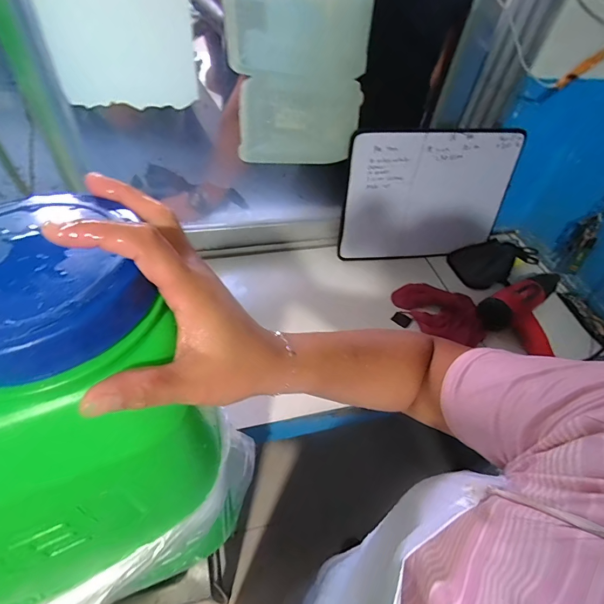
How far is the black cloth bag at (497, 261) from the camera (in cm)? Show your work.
Endpoints: (455, 274), (536, 250)
True size ≈ 21.6 cm
Apparent size = √((536 - 455)² + (274 - 250)²) = 84 px
Focal length ≈ 370 px
Distance = focal length · true size / apparent size = 370 · 21.6 / 84 = 95.1 cm
